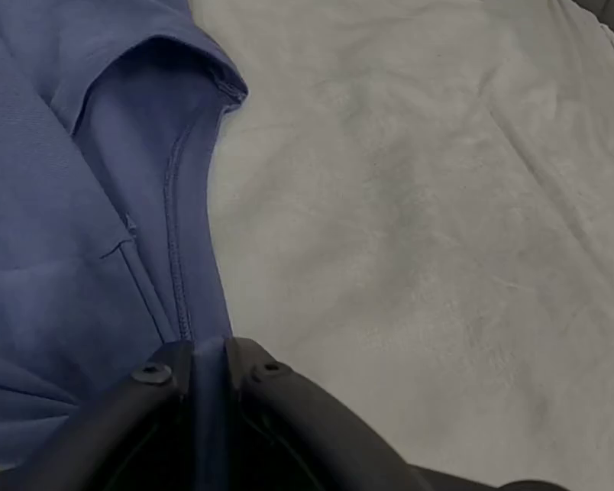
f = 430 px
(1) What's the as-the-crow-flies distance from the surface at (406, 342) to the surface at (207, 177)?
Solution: roughly 100 millimetres
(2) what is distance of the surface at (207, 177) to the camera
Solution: roughly 169 millimetres
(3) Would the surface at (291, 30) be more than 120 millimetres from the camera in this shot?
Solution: yes
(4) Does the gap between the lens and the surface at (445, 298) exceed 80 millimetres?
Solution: yes
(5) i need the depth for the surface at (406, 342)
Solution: roughly 159 millimetres
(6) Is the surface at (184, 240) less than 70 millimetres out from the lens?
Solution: no
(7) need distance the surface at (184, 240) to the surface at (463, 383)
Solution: roughly 116 millimetres
